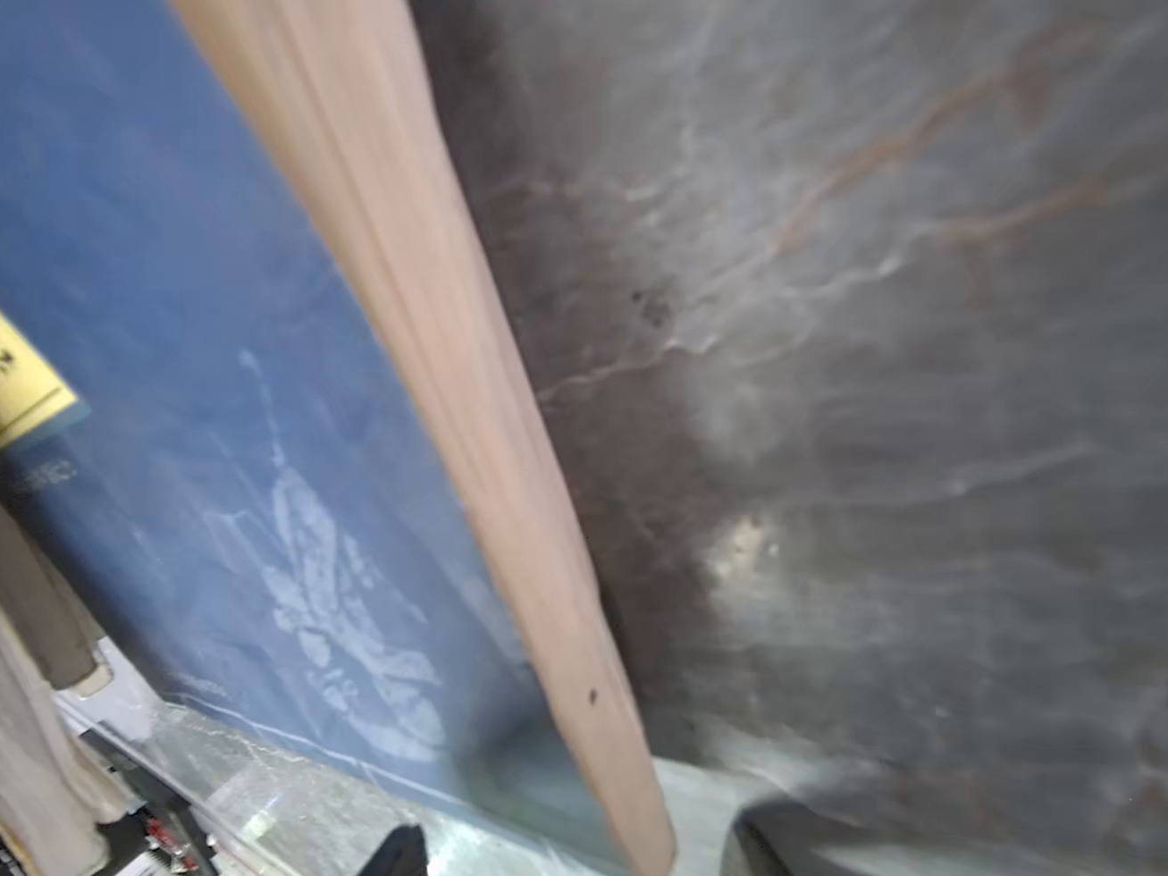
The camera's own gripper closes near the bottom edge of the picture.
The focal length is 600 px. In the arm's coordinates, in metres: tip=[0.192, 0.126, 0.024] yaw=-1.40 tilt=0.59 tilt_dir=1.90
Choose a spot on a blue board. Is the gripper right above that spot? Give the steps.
Blue board: at (239, 501)
Where the gripper would land: (617, 777)
Offset right in the image ≈ -0.044 m
Offset up in the image ≈ 0.052 m
Image right, in the arm's axes = (cos(yaw), sin(yaw)) = (cos(-1.40), sin(-1.40)) = (0.170, -0.985)
Image up, in the arm's axes = (-sin(yaw), cos(yaw)) = (0.985, 0.170)
Move = offset right × image right + offset up × image up = -0.044 × (0.170, -0.985) + 0.052 × (0.985, 0.170) = (0.044, 0.052) m
New position = tip + move = (0.192, 0.126) + (0.044, 0.052) = (0.236, 0.178) m
Distance to move = √(0.044² + 0.052²) = 0.068 m
Lined up (within 0.02 m)? 0.068 ≥ 0.02, so no
